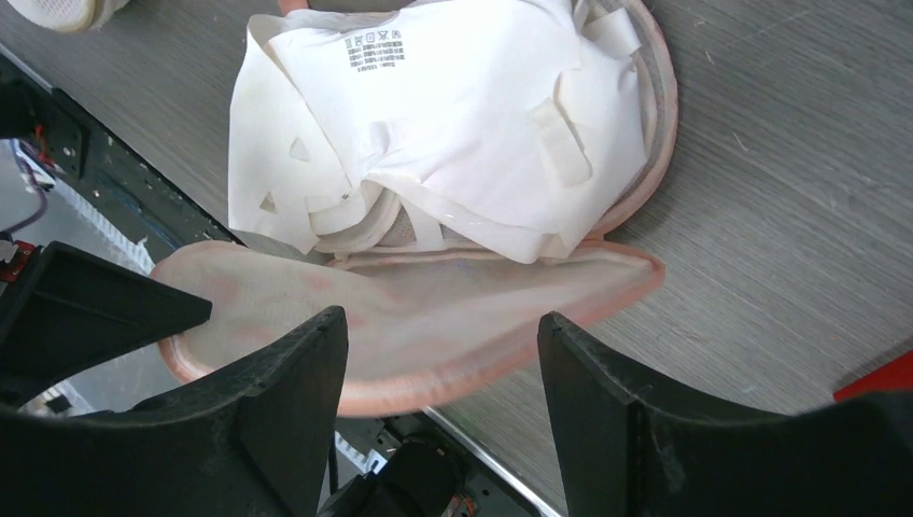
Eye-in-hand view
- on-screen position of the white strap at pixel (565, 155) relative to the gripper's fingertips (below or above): Above.
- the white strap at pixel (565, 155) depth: 25.2 centimetres.
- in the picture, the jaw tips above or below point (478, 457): Above.
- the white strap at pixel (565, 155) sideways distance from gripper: Right 6.6 centimetres.
